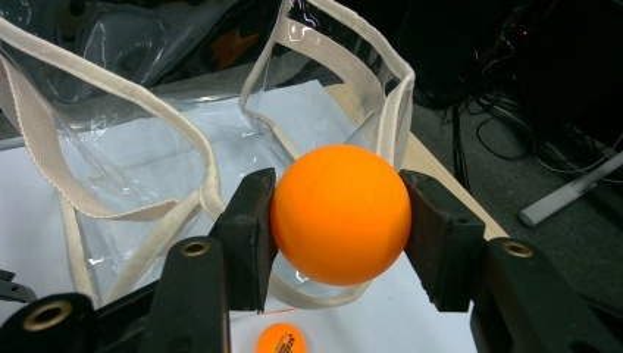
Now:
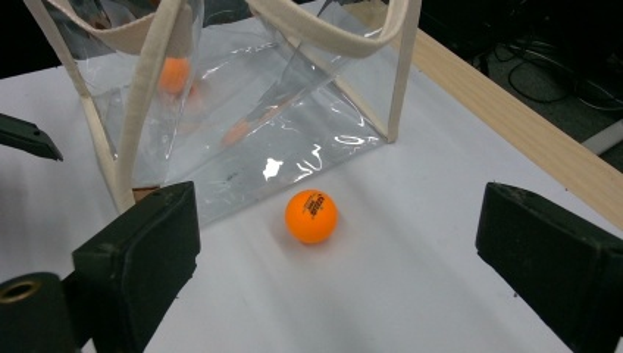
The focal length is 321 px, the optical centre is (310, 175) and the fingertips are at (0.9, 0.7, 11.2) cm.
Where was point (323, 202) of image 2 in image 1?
[294, 344]
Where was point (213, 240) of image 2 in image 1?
out of view
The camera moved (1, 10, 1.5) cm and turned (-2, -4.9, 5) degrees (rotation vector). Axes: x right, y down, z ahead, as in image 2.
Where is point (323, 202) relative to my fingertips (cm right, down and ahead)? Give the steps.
Same point in image 1: (294, 344)
Lens distortion: small
Corrected for the turn = (294, 344) rotated by (2, 4.9, -5) degrees = (336, 330)
Disparity in y = 330 - 202 = 128 px
Pixels from centre = 330 - 175 = 155 px
Depth = (focal length * move down - pixels from centre * move ahead) / disparity = (321 * 10 - 155 * 1.5) / 128 = (3210 - 232.5) / 128 = 2977.5 / 128 = 23.3 cm
Right of the camera = (x - centre x) * depth / focal length = (323 - 310) * 23.3 / 321 = 0.9 cm
Down from the camera = (y - centre y) * depth / focal length = (202 - 175) * 23.3 / 321 = 2.0 cm
From the fingertips = (right, down, depth) - fingertips = (0.9, 2.0, 23.3) - (0.9, 0.7, 11.2) = (0.0, 1.3, 12.1) cm
Would the fingertips close on that exact spot? no
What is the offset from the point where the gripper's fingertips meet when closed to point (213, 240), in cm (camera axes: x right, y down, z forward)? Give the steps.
Same point in image 1: out of view, so can't triangulate
Depth by eye: about 25.0 cm
Right of the camera = (x - centre x) * depth / focal length = (213 - 310) * 25.0 / 321 = -7.6 cm
Down from the camera = (y - centre y) * depth / focal length = (240 - 175) * 25.0 / 321 = 5.1 cm
From the fingertips = (right, down, depth) - fingertips = (-7.6, 5.1, 25.0) - (0.9, 0.7, 11.2) = (-8.5, 4.4, 13.8) cm
Would the fingertips close on that exact spot? no
